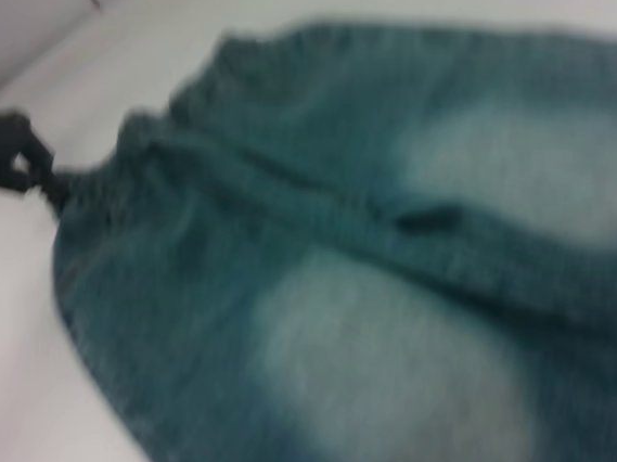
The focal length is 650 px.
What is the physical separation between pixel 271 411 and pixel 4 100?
610 mm

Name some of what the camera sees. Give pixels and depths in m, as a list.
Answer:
- shorts [319, 294]: 0.377 m

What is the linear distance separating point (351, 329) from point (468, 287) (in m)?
0.066

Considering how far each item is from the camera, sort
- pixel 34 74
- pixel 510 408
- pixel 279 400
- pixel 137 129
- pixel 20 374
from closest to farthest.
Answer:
pixel 510 408 < pixel 279 400 < pixel 20 374 < pixel 137 129 < pixel 34 74

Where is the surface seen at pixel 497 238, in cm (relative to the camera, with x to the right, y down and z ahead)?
(9.9, 0.4, 34.5)

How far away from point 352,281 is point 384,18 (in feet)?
0.849

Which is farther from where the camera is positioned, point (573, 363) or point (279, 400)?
point (279, 400)

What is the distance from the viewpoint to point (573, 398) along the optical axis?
280 millimetres

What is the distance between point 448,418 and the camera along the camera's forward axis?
0.298 metres

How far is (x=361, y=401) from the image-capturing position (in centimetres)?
32.3

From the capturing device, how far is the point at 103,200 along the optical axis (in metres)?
0.539

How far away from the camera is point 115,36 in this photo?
764mm

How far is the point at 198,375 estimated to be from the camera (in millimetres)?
381

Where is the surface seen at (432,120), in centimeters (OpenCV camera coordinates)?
(8.1, -7.2, 43.1)

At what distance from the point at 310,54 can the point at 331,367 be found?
0.972 ft

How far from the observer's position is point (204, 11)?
2.305 ft

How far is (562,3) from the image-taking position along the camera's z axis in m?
0.445

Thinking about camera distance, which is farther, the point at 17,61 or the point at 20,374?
the point at 17,61
